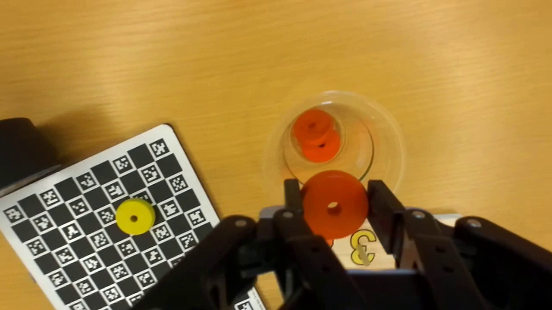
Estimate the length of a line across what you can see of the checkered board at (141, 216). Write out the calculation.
Physical span ≈ 20.0 cm
Edge pixels: (29, 270), (203, 188)
Span in the image = √((203 − 29)² + (270 − 188)²) = 192 px
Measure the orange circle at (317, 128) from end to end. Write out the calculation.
Physical span ≈ 3.7 cm
Edge pixels: (293, 128), (333, 128)
Span in the image = 333 − 293 = 40 px
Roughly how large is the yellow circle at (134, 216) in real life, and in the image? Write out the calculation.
Physical span ≈ 3.8 cm
Edge pixels: (115, 216), (155, 216)
Span in the image = 155 − 115 = 40 px
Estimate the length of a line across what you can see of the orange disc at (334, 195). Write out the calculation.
Physical span ≈ 3.6 cm
Edge pixels: (331, 170), (339, 237)
Span in the image = √((339 − 331)² + (237 − 170)²) = 67 px
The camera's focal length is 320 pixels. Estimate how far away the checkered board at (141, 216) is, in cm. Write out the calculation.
Distance = focal length × physical span / span in the image = 320 × 20.0 / 192 = 33.3 cm
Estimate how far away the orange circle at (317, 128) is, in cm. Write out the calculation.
Distance = focal length × physical span / span in the image = 320 × 3.7 / 40 = 29.6 cm
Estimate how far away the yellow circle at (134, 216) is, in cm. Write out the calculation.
Distance = focal length × physical span / span in the image = 320 × 3.8 / 40 = 30.4 cm
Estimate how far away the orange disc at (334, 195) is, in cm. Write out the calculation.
Distance = focal length × physical span / span in the image = 320 × 3.6 / 67 = 17.2 cm
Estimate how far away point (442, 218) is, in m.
0.326
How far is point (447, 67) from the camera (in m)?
0.298
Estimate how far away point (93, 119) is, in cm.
31.2
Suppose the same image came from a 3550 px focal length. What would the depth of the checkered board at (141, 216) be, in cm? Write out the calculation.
Distance = focal length × physical span / span in the image = 3550 × 20.0 / 192 = 369.8 cm
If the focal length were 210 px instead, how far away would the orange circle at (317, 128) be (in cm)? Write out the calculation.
Distance = focal length × physical span / span in the image = 210 × 3.7 / 40 = 19.4 cm
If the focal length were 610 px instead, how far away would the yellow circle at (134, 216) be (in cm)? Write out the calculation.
Distance = focal length × physical span / span in the image = 610 × 3.8 / 40 = 58.0 cm
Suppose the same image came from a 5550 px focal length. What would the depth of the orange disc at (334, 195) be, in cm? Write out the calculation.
Distance = focal length × physical span / span in the image = 5550 × 3.6 / 67 = 298.2 cm
